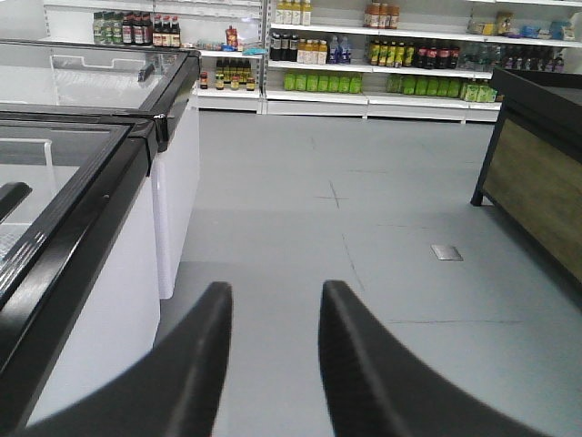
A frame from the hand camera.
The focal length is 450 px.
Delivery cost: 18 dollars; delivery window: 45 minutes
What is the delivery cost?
The delivery cost is 18 dollars.
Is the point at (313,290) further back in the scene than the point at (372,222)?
Nope.
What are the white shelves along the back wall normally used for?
Displaying and storing products
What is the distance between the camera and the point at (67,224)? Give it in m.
0.55 metres.
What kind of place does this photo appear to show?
A grocery store
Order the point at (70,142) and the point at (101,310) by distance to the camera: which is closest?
The point at (101,310).
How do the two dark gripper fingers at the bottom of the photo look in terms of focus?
Blurry and out of focus
